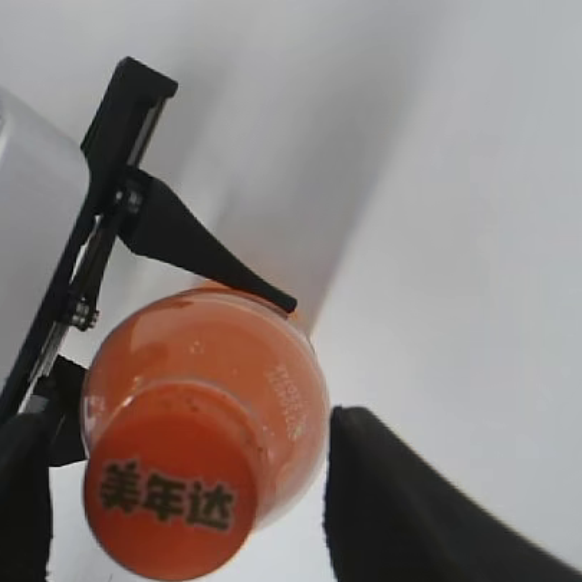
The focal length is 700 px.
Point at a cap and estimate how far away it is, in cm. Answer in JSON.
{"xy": [170, 473], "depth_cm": 11.1}
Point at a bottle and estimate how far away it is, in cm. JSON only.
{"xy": [204, 394], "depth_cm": 11.8}
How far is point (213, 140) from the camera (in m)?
0.333
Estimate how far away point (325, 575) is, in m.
0.349
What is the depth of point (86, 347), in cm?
35.2
